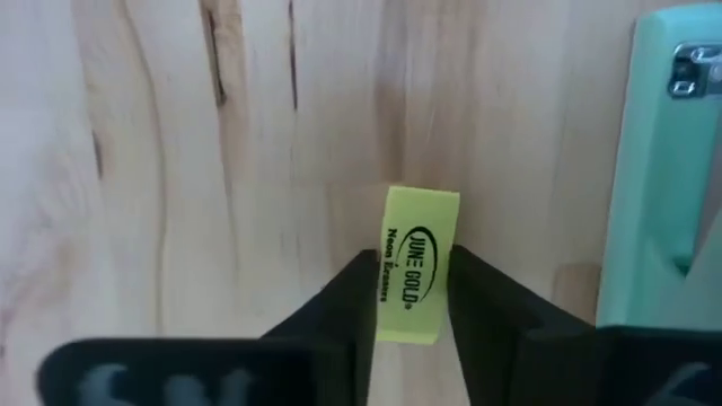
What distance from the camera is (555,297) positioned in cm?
11.2

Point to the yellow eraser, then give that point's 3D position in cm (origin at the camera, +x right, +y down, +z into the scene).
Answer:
[412,263], at (1.3, 1.6, 10.1)

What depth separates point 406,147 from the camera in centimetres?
10.1

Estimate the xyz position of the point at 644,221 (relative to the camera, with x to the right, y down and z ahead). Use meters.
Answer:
(0.075, 0.005, 0.098)

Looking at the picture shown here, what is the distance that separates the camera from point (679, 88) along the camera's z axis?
0.091 meters

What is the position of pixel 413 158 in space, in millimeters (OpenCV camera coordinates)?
(13, -13, 102)

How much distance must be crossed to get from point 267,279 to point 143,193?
4.3 cm

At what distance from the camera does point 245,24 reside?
93mm

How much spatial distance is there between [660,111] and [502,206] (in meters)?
0.045

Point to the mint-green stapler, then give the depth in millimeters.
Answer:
(666,169), 95 millimeters

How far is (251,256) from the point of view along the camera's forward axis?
0.109m

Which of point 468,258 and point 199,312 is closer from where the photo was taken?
point 468,258

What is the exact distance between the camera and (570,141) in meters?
0.100

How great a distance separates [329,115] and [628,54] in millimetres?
80

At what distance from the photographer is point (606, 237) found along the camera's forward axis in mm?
107

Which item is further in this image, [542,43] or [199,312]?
[199,312]

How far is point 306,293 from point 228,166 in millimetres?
44

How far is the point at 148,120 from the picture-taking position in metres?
0.099
